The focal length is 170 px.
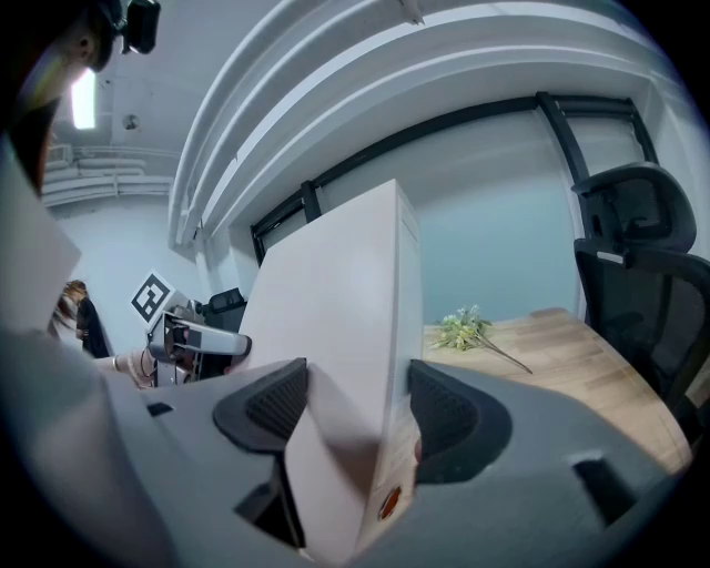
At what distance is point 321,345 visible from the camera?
9.9 centimetres

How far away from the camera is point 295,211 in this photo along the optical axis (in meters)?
1.30

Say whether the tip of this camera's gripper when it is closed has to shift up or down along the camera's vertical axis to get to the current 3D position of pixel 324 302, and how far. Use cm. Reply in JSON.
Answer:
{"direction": "up", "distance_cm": 3.8}

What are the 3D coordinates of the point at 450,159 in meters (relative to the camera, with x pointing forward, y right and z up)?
(0.743, 0.524, 0.676)

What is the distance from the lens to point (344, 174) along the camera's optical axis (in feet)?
3.54

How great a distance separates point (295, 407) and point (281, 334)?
0.06m

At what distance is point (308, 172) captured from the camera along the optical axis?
1.02 m

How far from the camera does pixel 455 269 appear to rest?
87.2 cm

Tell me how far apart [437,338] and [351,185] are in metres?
1.07

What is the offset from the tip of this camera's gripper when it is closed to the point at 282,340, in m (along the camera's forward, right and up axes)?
(0.010, -0.050, 0.007)

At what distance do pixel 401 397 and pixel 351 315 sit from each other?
5.4cm

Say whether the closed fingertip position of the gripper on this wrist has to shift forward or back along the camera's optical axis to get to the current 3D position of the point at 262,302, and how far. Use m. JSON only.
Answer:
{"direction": "forward", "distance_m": 0.037}

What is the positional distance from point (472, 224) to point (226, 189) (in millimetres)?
1862

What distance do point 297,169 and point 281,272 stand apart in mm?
1121

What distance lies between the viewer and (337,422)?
7.6cm

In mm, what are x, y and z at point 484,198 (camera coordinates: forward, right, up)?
(711, 675, 435)

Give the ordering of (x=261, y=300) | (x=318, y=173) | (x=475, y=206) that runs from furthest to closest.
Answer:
(x=318, y=173) > (x=475, y=206) > (x=261, y=300)

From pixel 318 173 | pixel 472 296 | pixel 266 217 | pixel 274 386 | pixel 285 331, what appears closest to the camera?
pixel 274 386

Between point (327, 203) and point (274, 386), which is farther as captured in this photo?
point (327, 203)

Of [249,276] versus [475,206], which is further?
[249,276]

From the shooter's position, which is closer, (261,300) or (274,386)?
(274,386)

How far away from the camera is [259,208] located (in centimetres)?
130.0

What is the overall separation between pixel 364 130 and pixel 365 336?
105.8cm

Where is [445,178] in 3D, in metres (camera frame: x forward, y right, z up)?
(0.787, 0.493, 0.570)

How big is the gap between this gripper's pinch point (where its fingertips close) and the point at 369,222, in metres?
0.09

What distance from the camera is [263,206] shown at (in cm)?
131.3

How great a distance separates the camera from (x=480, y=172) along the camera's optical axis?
0.68 metres
